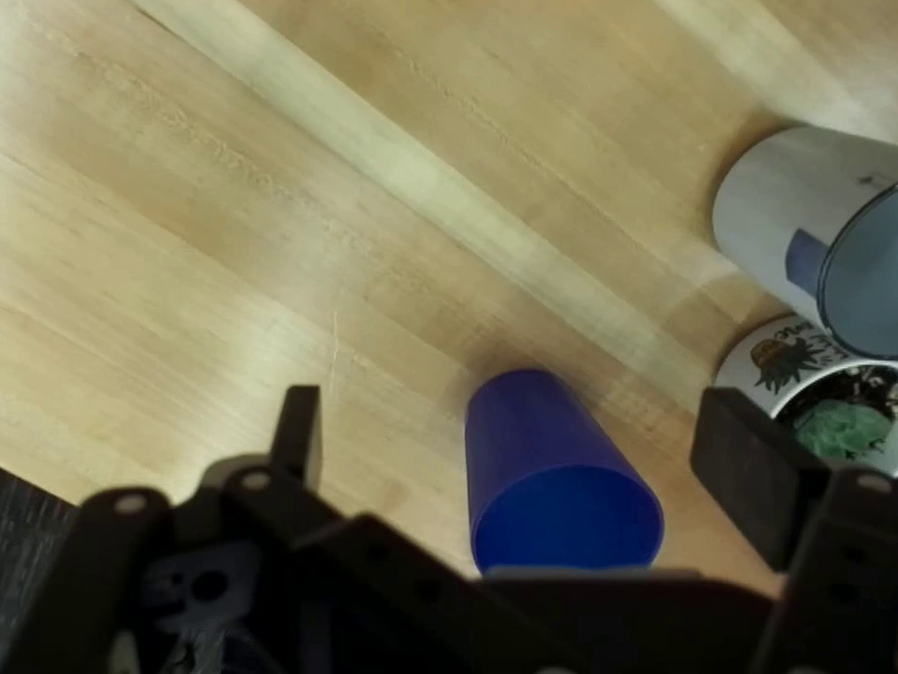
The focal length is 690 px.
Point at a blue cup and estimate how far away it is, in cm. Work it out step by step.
Location: (528, 425)
Opposite edges: (466, 473), (632, 466)
Span in the image = √((632 - 466)² + (473 - 466)²) = 166 px
Actual span ≈ 7.2 cm
Distance = focal length × actual span / span in the image = 690 × 7.2 / 166 = 29.9 cm
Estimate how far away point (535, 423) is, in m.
0.309
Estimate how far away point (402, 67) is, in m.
0.300
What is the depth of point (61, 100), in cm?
30.4
